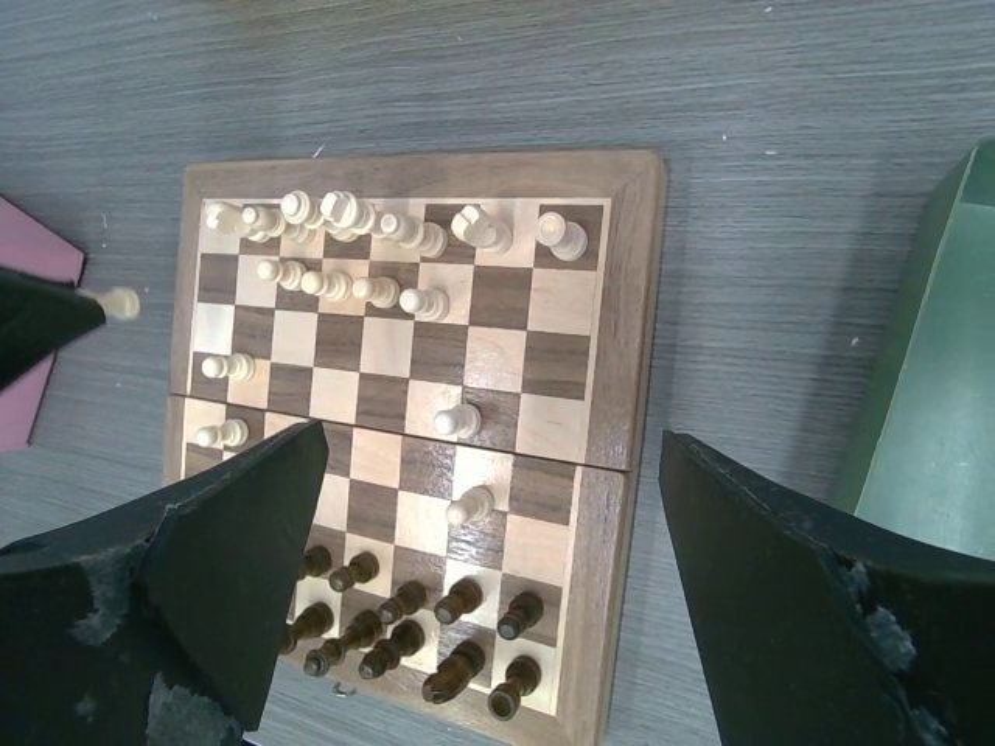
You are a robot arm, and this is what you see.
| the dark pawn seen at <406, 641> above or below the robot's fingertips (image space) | Below |
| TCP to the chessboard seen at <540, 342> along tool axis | 11.1 centimetres |
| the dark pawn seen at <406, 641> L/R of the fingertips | Left |
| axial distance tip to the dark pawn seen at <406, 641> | 0.8 centimetres |
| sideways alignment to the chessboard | 2.1 centimetres to the right |
